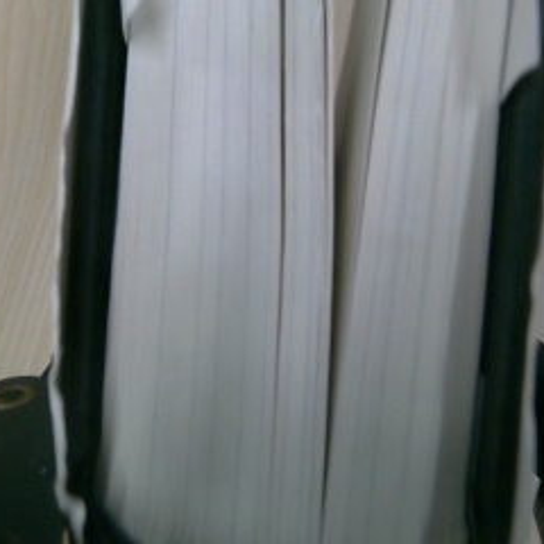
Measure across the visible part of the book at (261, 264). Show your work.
Physical size ≈ 4.6 cm
Edges: (115, 251), (483, 284)
Size in the image = √((483 - 115)² + (284 - 251)²) = 369 px
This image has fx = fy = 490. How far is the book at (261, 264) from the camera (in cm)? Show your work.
Distance = focal length × physical size / size in the image = 490 × 4.6 / 369 = 6.1 cm
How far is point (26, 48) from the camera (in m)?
0.299
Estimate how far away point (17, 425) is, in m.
0.069
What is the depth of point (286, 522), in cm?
6.3
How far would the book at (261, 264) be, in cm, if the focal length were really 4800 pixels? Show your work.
Distance = focal length × physical size / size in the image = 4800 × 4.6 / 369 = 59.8 cm
